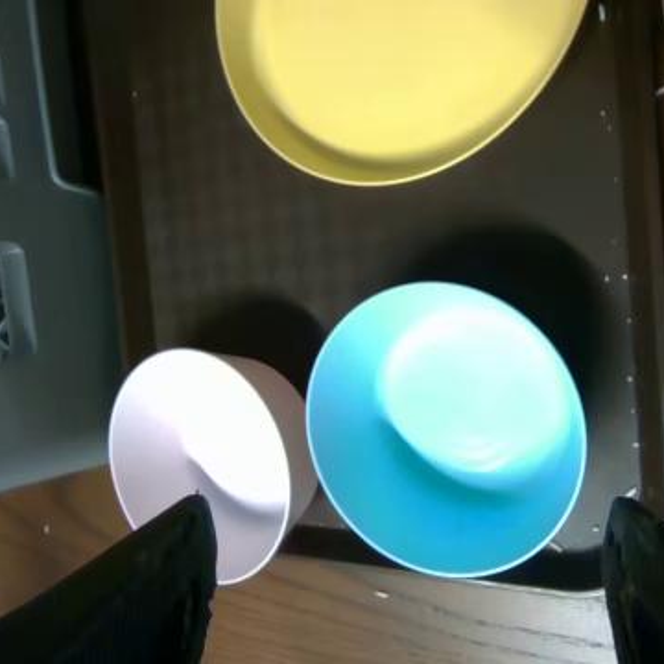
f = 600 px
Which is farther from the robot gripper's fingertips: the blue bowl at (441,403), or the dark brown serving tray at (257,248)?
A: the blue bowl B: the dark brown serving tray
B
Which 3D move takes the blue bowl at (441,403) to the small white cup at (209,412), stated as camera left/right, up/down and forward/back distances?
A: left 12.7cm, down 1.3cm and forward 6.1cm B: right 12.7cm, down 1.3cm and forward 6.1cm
A
